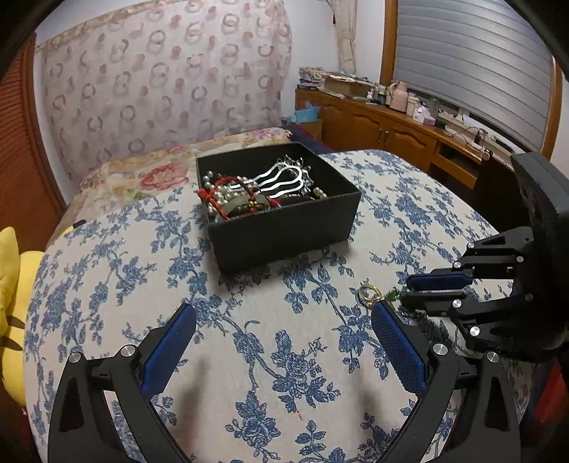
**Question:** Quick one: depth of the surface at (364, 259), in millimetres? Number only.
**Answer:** 198

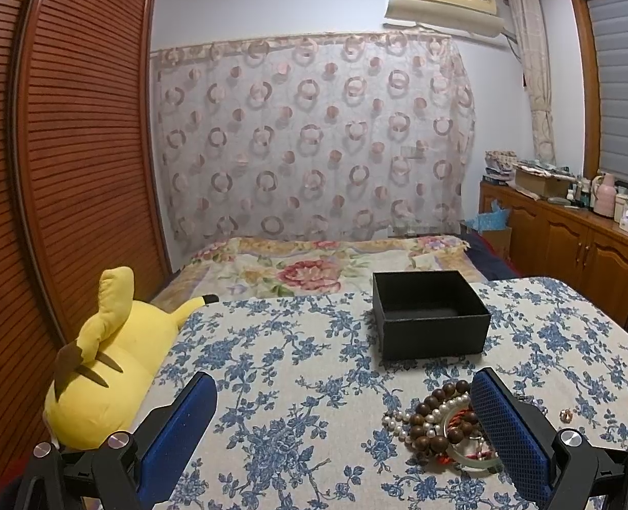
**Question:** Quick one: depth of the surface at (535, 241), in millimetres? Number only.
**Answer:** 1551

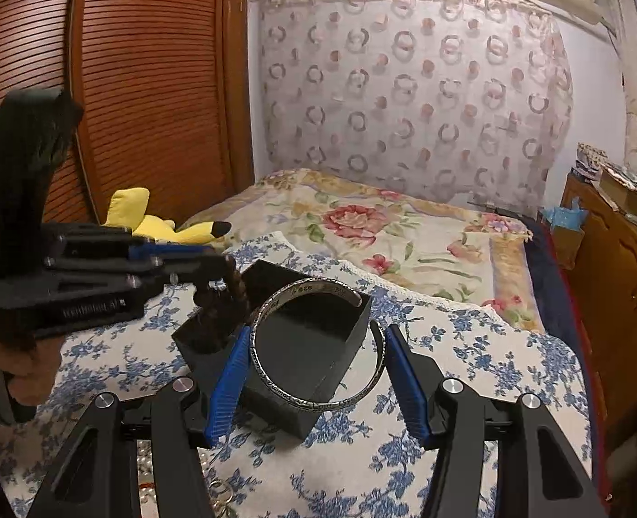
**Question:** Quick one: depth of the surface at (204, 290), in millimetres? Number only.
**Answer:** 188

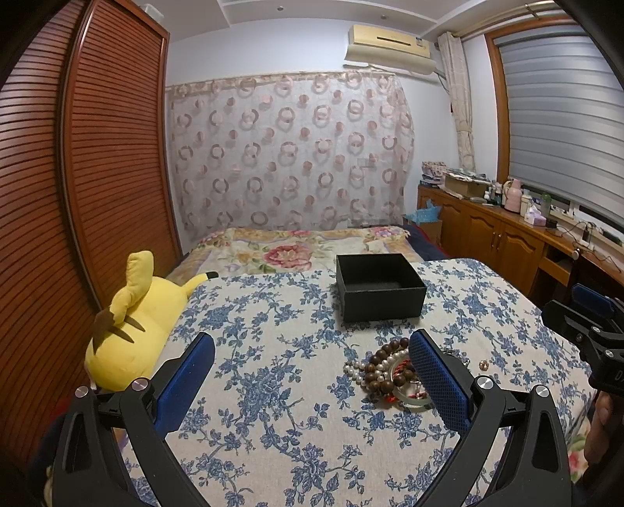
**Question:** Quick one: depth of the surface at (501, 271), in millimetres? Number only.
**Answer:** 1220

